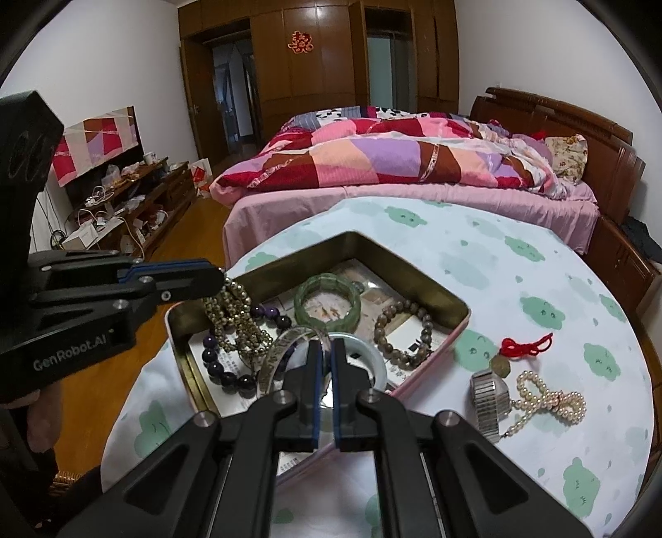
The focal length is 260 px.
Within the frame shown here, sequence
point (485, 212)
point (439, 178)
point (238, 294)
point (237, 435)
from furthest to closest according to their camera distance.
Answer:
point (439, 178), point (485, 212), point (238, 294), point (237, 435)

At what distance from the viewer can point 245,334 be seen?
0.165 meters

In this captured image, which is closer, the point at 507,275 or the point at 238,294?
the point at 238,294

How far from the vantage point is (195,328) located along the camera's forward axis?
199 millimetres

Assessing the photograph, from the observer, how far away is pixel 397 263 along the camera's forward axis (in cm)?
22.6

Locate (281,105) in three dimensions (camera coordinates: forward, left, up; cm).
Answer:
(257.6, 52.0, 220.9)

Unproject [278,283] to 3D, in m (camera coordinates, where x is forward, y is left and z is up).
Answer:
(0.238, 0.042, -0.001)

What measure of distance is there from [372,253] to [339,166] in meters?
0.664

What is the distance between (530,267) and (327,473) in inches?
13.10

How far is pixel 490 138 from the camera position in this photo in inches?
43.80

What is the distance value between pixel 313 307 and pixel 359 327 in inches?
1.90

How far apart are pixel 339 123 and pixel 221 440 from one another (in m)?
1.231

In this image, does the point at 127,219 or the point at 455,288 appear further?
the point at 127,219

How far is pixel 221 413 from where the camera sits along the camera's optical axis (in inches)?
6.16

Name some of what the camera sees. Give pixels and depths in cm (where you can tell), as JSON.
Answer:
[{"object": "green jade bracelet", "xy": [329, 304]}, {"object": "gold bead strand", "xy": [238, 321]}, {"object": "clear silver bangle", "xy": [281, 352]}, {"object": "red knotted cord", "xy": [526, 346]}, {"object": "open metal tin", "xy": [416, 274], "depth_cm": 21.1}, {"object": "metal watch", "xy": [488, 393], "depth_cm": 13.5}]

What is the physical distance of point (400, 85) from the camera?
2.650 meters

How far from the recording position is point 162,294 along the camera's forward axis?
10.4cm

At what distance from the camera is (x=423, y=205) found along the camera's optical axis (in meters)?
0.379
